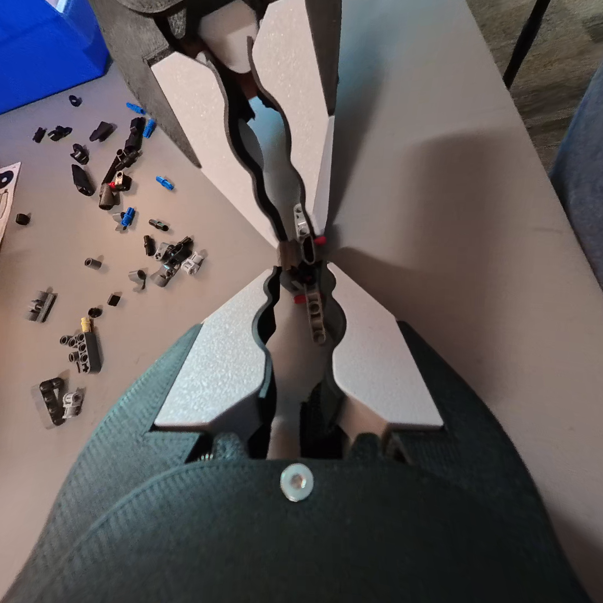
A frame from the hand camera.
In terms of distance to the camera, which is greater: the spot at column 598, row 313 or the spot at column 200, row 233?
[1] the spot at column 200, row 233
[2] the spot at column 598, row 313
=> [1]
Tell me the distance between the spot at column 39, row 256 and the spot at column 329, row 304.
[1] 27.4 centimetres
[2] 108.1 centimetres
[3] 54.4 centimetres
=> [1]
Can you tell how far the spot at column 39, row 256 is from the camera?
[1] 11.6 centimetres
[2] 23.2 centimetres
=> [2]
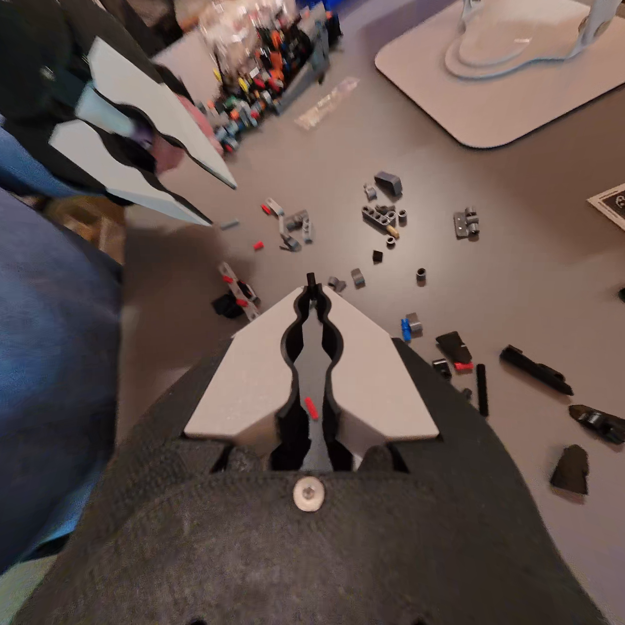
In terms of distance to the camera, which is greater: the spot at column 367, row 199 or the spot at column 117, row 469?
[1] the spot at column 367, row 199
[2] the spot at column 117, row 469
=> [1]
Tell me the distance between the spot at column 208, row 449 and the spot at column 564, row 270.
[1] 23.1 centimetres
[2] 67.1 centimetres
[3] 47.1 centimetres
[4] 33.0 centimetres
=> [1]
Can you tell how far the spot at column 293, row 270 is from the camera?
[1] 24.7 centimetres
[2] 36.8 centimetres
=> [1]
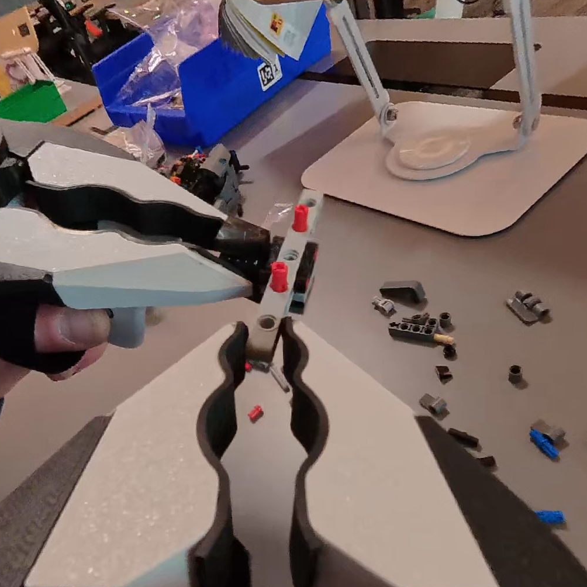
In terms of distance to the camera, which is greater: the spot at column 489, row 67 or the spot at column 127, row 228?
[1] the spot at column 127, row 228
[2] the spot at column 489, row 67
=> [2]
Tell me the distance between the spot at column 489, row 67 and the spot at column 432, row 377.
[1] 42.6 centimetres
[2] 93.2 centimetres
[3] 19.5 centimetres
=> [1]
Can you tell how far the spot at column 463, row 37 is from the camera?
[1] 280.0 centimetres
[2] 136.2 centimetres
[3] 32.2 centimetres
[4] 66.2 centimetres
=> [4]
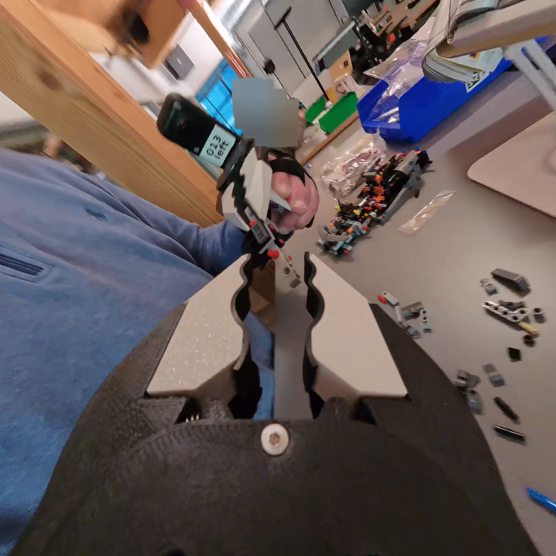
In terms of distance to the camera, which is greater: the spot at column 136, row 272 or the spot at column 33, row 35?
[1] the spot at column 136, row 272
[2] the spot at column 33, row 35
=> [2]
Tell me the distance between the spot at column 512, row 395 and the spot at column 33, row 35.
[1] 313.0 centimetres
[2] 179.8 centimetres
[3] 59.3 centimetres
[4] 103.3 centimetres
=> [4]
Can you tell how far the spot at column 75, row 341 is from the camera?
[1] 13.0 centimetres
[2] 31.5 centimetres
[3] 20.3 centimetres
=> [3]
